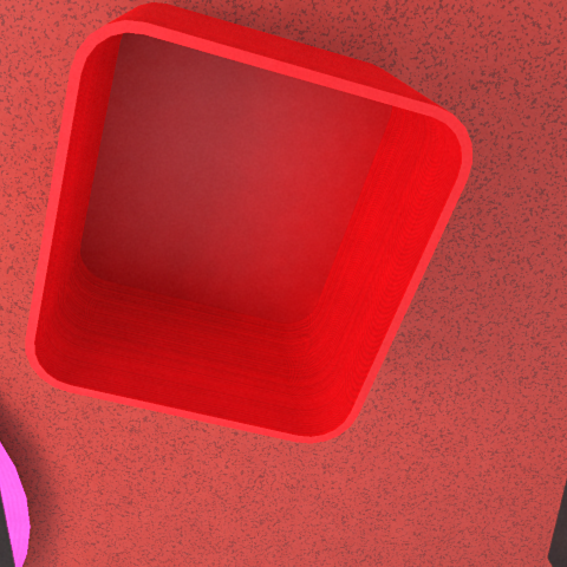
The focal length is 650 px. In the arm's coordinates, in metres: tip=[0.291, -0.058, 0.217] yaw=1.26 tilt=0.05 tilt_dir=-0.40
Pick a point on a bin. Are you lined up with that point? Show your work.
Bin: at (235, 223)
Where the gripper would land: (241, 182)
Offset right in the image ≈ -0.003 m
Offset up in the image ≈ -0.019 m
Image right, in the arm's axes = (cos(yaw), sin(yaw)) = (cos(1.26), sin(1.26)) = (0.306, 0.952)
Image up, in the arm's axes = (-sin(yaw), cos(yaw)) = (-0.952, 0.306)
Move = offset right × image right + offset up × image up = -0.003 × (0.306, 0.952) + (-0.019) × (-0.952, 0.306) = (0.017, -0.009) m
Goal = tip + move = (0.291, -0.058) + (0.017, -0.009) = (0.308, -0.067) m
Distance to move = √(0.017² + (-0.009)²) = 0.019 m
Lined up (within 0.02 m)? 0.019 < 0.02, so yes
